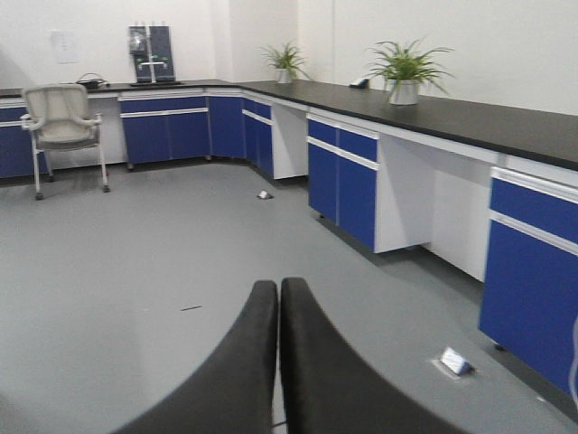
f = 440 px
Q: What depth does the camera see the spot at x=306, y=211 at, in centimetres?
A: 293.0 centimetres
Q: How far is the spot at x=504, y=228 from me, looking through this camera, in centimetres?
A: 142.0 centimetres
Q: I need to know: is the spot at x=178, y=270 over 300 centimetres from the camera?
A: no
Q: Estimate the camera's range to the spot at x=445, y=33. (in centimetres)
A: 243.3 centimetres
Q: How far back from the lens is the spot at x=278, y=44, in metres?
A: 4.263 metres
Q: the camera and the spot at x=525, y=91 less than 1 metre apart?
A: no
